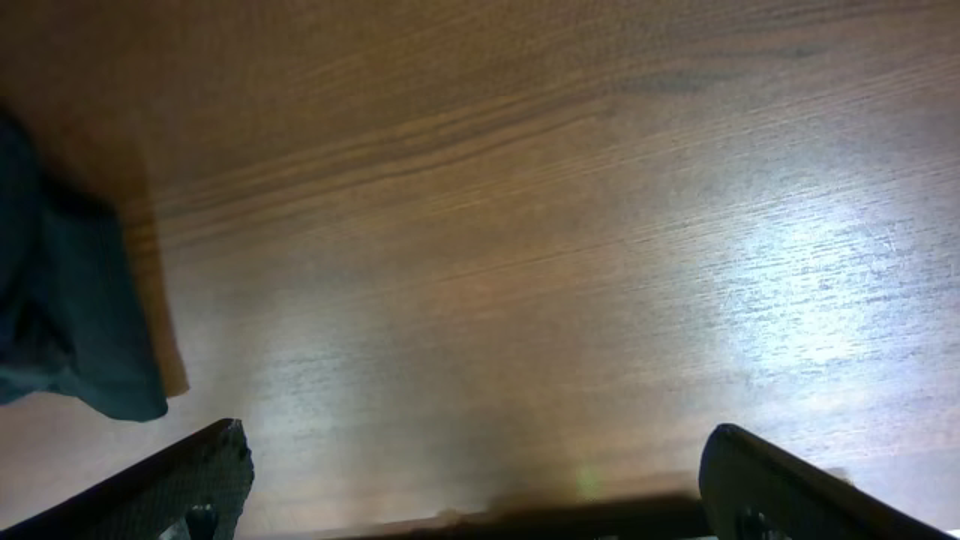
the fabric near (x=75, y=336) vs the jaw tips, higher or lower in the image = higher
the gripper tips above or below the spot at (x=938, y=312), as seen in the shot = below
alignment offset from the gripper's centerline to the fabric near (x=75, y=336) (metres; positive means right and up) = (-0.292, -0.119)
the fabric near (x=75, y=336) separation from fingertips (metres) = 0.387
